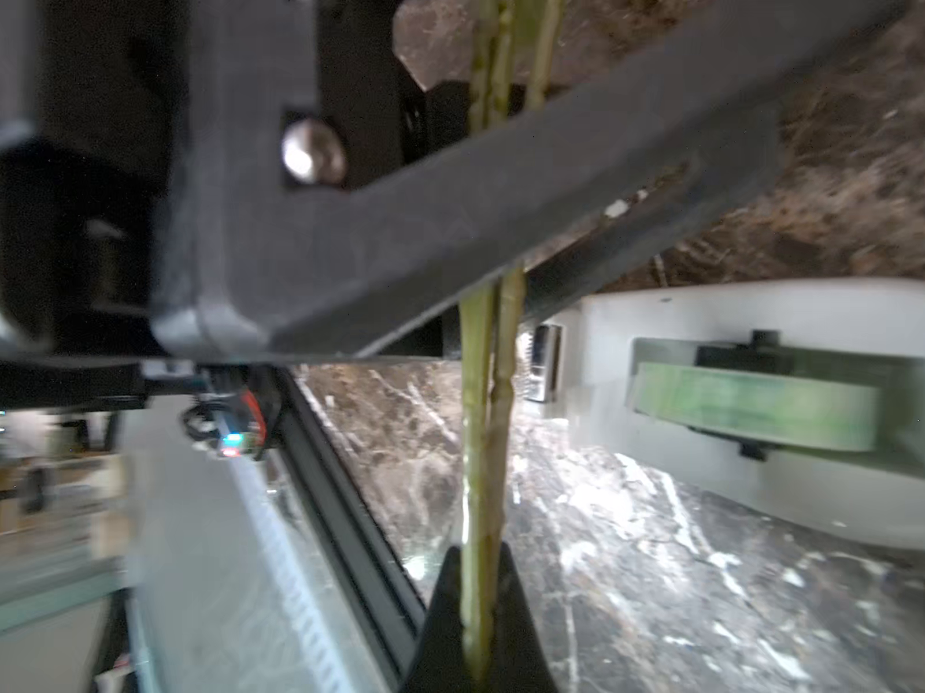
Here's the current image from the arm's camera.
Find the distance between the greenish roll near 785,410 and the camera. Looks like 8.7 centimeters.
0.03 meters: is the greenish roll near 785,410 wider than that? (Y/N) N
